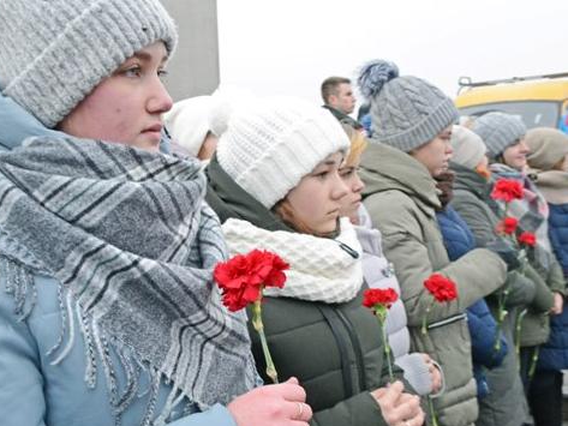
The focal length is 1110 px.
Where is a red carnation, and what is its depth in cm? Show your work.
Location: (249, 277)
Edges: (222, 291), (284, 261)
Apparent size = sqrt((284 - 222)^2 + (291 - 261)^2) = 69 px
Real size: about 8.7 cm
Distance from the camera = focal length * real size / apparent size = 1110 * 8.7 / 69 = 140.0 cm
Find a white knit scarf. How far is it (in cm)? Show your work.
Location: (305, 261)
Edges: (222, 231), (362, 280)
Apparent size = sqrt((362 - 222)^2 + (280 - 231)^2) = 148 px
Real size: about 26.1 cm
Distance from the camera = focal length * real size / apparent size = 1110 * 26.1 / 148 = 195.8 cm
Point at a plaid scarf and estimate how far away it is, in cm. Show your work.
Location: (120, 259)
Edges: (15, 149), (245, 389)
Apparent size = sqrt((245 - 15)^2 + (389 - 149)^2) = 332 px
Real size: about 44.6 cm
Distance from the camera = focal length * real size / apparent size = 1110 * 44.6 / 332 = 149.1 cm
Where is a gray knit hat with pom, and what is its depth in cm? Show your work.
Location: (404, 106)
Edges: (360, 72), (438, 132)
Apparent size = sqrt((438 - 360)^2 + (132 - 72)^2) = 98 px
Real size: about 26.5 cm
Distance from the camera = focal length * real size / apparent size = 1110 * 26.5 / 98 = 300.2 cm
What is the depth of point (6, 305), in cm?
141.1
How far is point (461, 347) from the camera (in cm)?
257.6
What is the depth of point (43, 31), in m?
1.543
